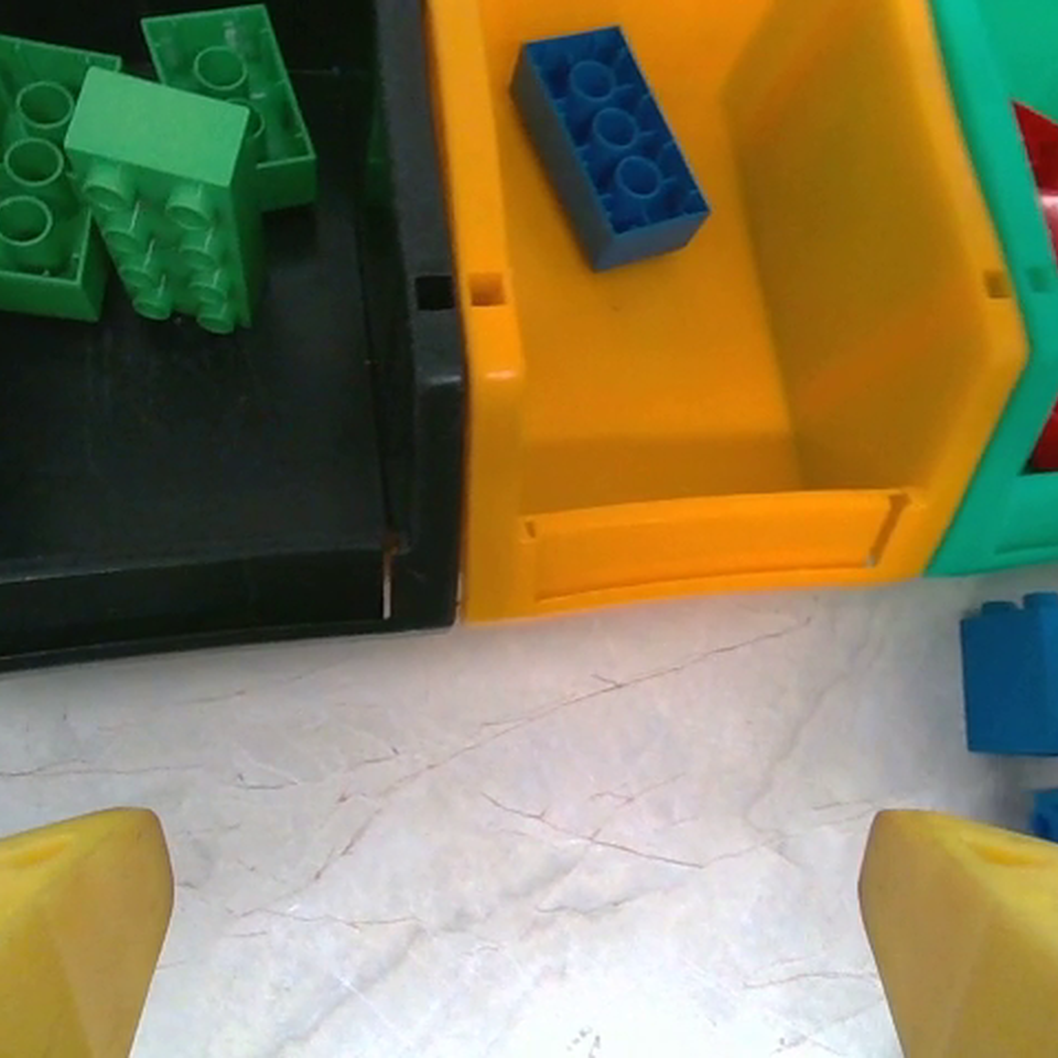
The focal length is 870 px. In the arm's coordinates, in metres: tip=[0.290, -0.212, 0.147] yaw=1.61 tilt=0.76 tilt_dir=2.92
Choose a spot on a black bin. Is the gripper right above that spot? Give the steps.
Black bin: at (170, 474)
Where the gripper would land: (390, 814)
Gap right in the image ~ -0.058 m
Gap up in the image ~ 0.082 m
Image right, in the arm's axes = (cos(yaw), sin(yaw)) = (cos(1.61), sin(1.61)) = (-0.039, 0.999)
Image up, in the arm's axes = (-sin(yaw), cos(yaw)) = (-0.999, -0.039)
Move = gap right * image right + gap up * image up = -0.058 * (-0.039, 0.999) + 0.082 * (-0.999, -0.039) = (-0.080, -0.061) m
Goal = tip + move = (0.290, -0.212) + (-0.080, -0.061) = (0.210, -0.273) m
Distance to move = sqrt((-0.080)**2 + (-0.061)**2) = 0.101 m
Lined up (within 0.02 m)? 0.101 >= 0.02, so no
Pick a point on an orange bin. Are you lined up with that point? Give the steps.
Orange bin: at (699, 419)
Where the gripper would land: (390, 814)
Gap right in the image ~ 0.084 m
Gap up in the image ~ 0.108 m
Image right, in the arm's axes = (cos(yaw), sin(yaw)) = (cos(1.61), sin(1.61)) = (-0.039, 0.999)
Image up, in the arm's axes = (-sin(yaw), cos(yaw)) = (-0.999, -0.039)
Move = gap right * image right + gap up * image up = 0.084 * (-0.039, 0.999) + 0.108 * (-0.999, -0.039) = (-0.111, 0.080) m
Goal = tip + move = (0.290, -0.212) + (-0.111, 0.080) = (0.179, -0.132) m
Distance to move = sqrt((-0.111)**2 + 0.080**2) = 0.137 m
Lined up (within 0.02 m)? 0.137 >= 0.02, so no
